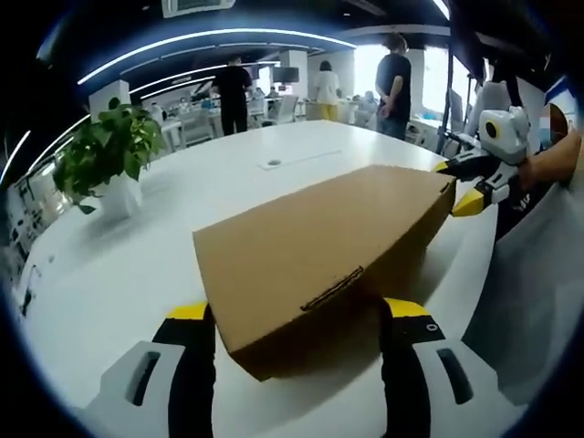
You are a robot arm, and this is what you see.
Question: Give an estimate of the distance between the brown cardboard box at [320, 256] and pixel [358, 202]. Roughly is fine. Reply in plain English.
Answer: Approximately 72 mm.

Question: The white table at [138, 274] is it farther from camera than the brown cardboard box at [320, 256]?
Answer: Yes.

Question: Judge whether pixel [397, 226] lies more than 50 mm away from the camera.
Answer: Yes.

